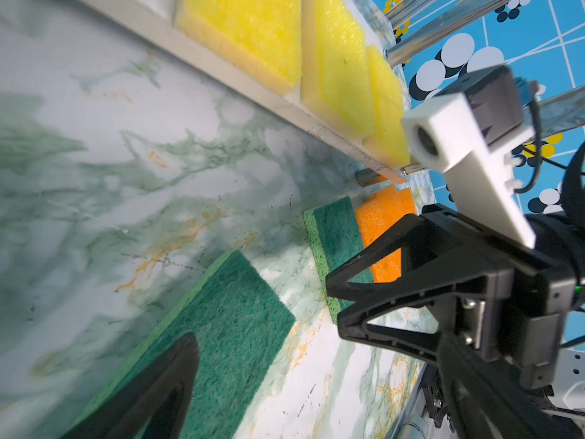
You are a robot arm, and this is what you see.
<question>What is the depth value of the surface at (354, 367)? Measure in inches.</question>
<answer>11 in</answer>
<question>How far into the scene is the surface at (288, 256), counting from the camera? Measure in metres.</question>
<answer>0.23 m</answer>
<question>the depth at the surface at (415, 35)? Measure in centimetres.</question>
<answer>30 cm</answer>
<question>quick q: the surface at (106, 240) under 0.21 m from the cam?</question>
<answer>yes</answer>
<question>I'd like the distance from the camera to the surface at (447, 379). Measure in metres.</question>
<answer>0.09 m</answer>
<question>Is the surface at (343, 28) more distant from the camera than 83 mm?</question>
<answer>yes</answer>
